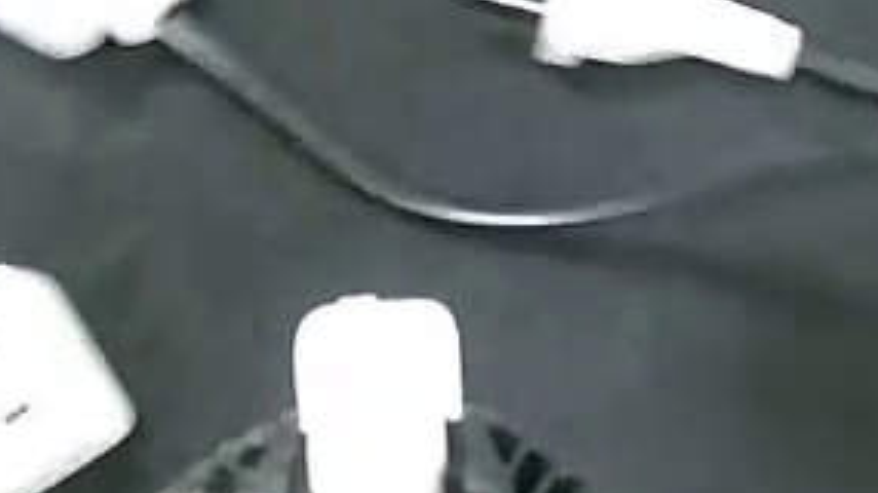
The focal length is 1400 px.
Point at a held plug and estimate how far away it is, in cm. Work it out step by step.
Pixel: (371, 389)
Edges: (307, 460), (449, 452)
Apparent size = sqrt((449 - 307)**2 + (460 - 452)**2) = 142 px
Physical size ~ 1.3 cm
Distance = focal length * physical size / apparent size = 1400 * 1.3 / 142 = 12.8 cm
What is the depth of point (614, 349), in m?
0.221
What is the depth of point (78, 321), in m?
0.220
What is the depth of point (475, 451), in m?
0.125
